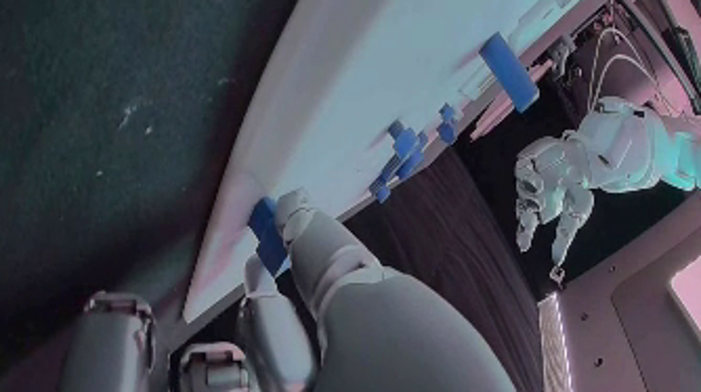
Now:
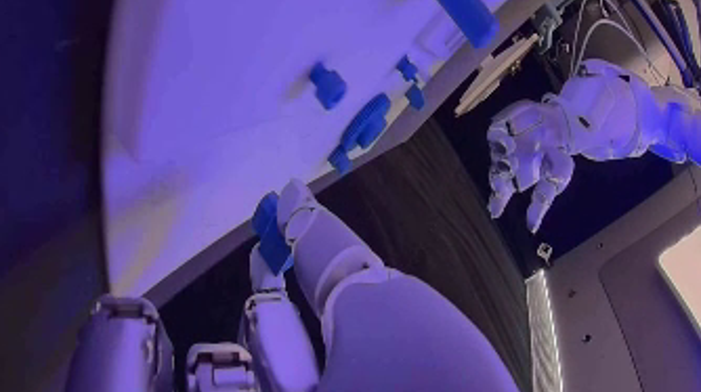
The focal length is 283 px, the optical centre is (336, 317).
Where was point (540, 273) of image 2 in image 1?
[553, 296]
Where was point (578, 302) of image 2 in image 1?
[590, 326]
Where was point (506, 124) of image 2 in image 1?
[531, 162]
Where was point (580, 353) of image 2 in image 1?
[592, 376]
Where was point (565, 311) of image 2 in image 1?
[578, 334]
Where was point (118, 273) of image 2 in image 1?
[201, 285]
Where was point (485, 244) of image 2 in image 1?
[499, 266]
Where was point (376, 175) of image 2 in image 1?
[397, 198]
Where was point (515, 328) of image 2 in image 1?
[527, 351]
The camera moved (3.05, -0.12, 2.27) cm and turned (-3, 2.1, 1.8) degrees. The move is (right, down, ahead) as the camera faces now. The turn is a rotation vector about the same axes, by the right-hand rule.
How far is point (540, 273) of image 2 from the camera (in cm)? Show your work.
Match in image 1: (553, 296)
Lens distortion: too large to triangulate
Estimated depth ≈ 249.1 cm
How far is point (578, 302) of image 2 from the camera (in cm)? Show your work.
Match in image 1: (590, 326)
Lens distortion: too large to triangulate
Estimated depth ≈ 187.1 cm
